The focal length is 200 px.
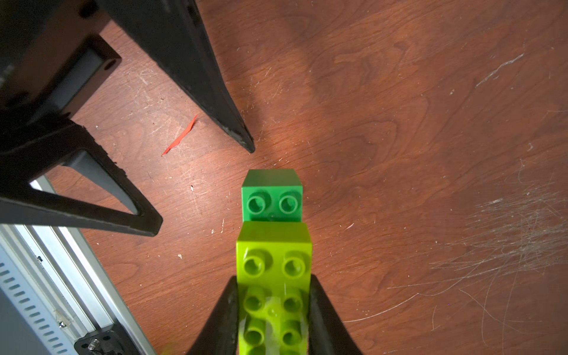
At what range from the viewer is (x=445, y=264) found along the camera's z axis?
0.894ft

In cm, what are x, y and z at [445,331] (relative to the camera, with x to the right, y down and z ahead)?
(26.1, 22.3, 30.2)

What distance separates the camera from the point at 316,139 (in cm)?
22.8

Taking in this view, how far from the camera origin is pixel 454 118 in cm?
22.5

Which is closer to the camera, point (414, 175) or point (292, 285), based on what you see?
point (292, 285)

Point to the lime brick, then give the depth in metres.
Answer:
(273, 236), 0.089 metres

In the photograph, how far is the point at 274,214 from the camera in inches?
4.07

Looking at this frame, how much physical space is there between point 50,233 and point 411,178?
45.9 centimetres

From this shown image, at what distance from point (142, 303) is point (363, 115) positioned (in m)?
0.375

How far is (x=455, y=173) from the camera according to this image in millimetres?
241

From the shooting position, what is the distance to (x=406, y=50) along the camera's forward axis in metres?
0.207

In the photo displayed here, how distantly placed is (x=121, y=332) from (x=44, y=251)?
0.494ft

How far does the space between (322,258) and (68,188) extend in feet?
1.074

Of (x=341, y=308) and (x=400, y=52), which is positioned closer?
(x=400, y=52)

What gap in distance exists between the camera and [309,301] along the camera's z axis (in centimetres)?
8.6

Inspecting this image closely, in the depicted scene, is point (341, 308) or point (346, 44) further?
point (341, 308)

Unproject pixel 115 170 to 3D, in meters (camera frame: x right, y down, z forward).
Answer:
(-0.104, -0.002, 0.131)

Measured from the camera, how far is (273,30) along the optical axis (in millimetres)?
201
